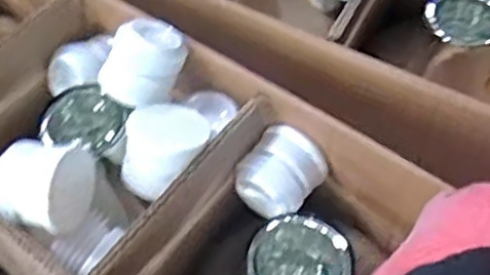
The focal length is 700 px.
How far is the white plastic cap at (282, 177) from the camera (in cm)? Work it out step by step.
Endpoints: (310, 138), (248, 208)
Actual size ≈ 5.3 cm
Apparent size = √((310 - 248)² + (208 - 138)²) = 94 px
Depth = focal length · actual size / apparent size = 700 · 5.3 / 94 = 39.5 cm
